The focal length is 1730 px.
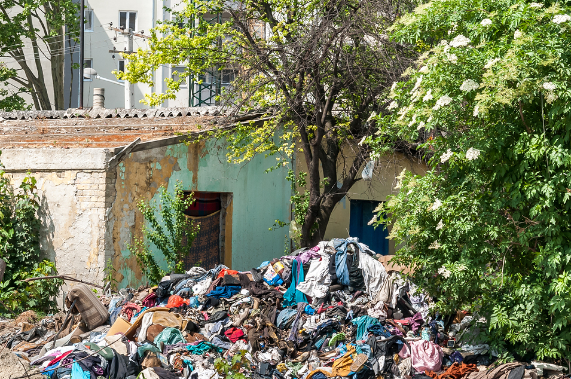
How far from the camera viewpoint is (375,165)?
112ft

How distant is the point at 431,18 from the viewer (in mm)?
17205

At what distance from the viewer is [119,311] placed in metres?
22.7

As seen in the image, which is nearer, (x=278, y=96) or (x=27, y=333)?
(x=27, y=333)

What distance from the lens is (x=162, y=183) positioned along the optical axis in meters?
28.4

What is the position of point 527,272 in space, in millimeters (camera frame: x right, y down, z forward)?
(2478, 855, 17794)

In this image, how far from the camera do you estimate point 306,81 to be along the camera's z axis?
94.7 feet

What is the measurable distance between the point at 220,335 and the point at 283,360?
1337 millimetres

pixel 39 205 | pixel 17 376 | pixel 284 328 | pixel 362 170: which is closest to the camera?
pixel 17 376

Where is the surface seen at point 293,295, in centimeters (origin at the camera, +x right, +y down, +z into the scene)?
(10, 138, 2263)

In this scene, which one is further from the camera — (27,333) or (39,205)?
(39,205)

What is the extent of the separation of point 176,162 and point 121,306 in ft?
21.2

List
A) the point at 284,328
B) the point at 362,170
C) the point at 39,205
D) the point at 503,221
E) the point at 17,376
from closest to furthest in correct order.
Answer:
the point at 17,376 → the point at 503,221 → the point at 284,328 → the point at 39,205 → the point at 362,170

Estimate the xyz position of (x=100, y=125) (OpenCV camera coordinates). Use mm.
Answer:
(-3488, -1204, 32536)

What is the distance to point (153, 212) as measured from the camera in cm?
2782

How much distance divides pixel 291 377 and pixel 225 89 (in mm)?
14105

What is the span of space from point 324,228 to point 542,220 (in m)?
15.0

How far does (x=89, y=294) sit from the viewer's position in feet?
73.2

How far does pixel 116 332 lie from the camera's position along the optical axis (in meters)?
20.5

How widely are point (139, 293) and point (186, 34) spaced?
33.9 feet

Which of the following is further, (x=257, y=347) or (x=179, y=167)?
(x=179, y=167)

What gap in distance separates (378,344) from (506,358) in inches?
71.5

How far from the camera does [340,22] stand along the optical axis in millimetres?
28276
